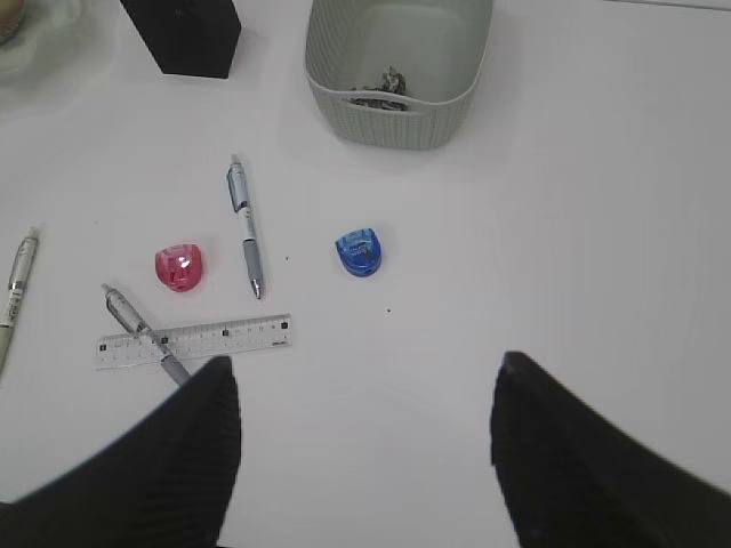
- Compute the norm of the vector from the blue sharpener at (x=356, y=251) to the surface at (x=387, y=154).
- Approximately 11.4 cm
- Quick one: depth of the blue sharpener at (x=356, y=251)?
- Approximately 48.5 cm
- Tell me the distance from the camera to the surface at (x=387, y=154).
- Approximately 54.3 cm
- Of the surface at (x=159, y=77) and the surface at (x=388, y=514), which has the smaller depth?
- The surface at (x=388, y=514)
